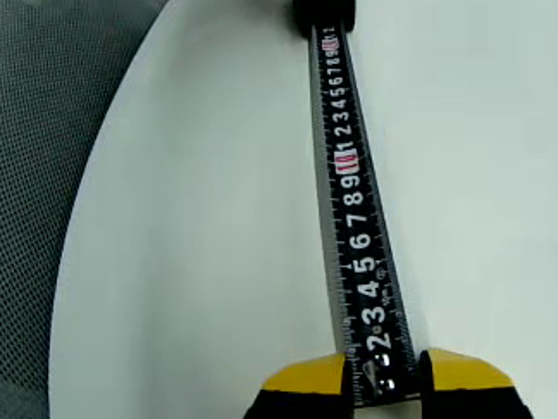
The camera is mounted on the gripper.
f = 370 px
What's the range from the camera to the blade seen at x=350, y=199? about 15.1 cm
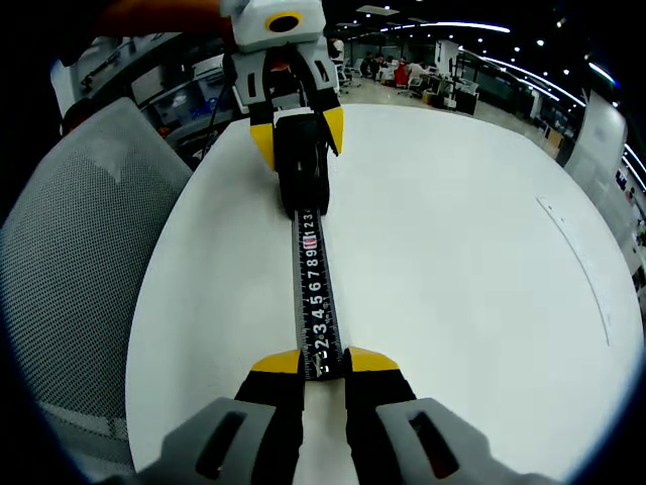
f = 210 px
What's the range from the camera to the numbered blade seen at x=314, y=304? about 13.2 cm
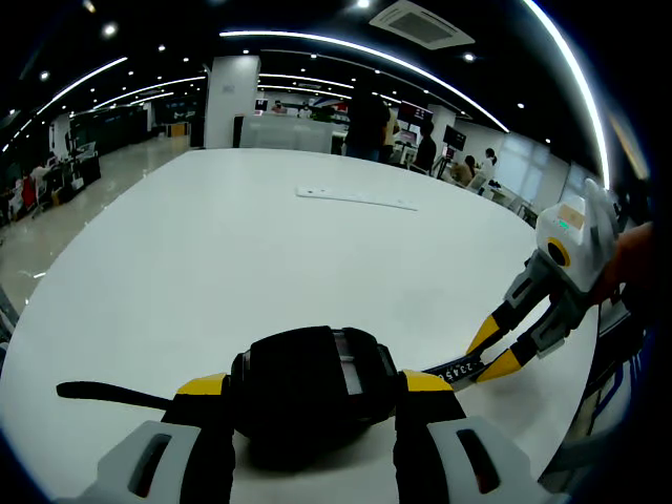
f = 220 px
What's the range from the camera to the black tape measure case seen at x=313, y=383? about 7.4 cm
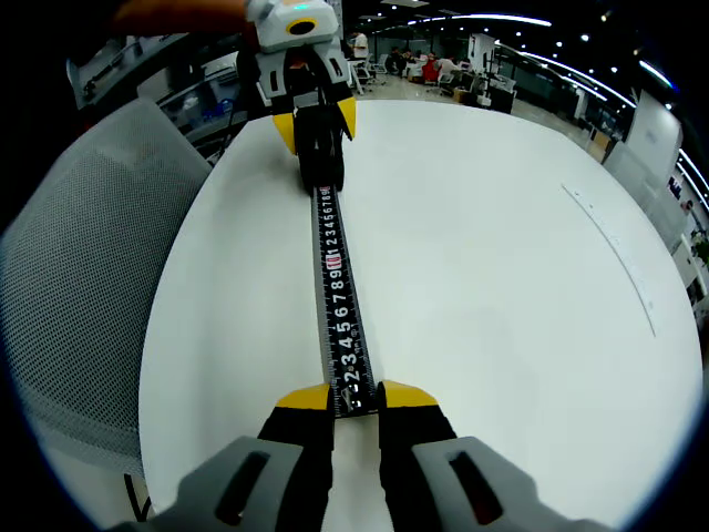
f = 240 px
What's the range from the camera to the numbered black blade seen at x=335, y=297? about 14.6 cm
